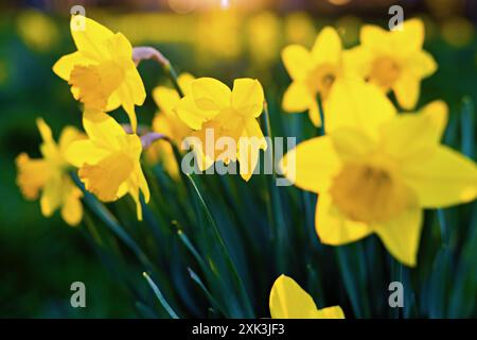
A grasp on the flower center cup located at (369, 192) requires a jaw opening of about 3.4 cm.
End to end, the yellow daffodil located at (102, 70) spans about 6.5 cm.
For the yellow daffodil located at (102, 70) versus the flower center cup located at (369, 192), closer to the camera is the flower center cup.
